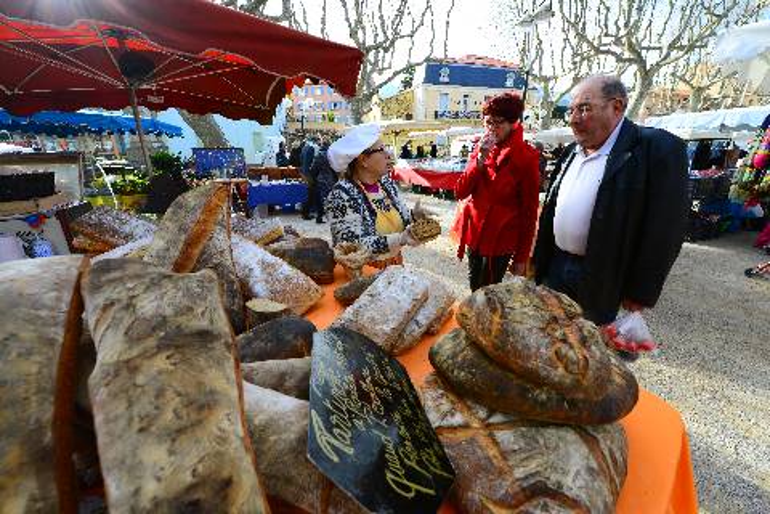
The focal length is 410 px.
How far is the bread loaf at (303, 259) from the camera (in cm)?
209.2
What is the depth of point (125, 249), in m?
1.591
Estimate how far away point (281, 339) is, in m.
1.225
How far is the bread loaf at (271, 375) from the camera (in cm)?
100.1
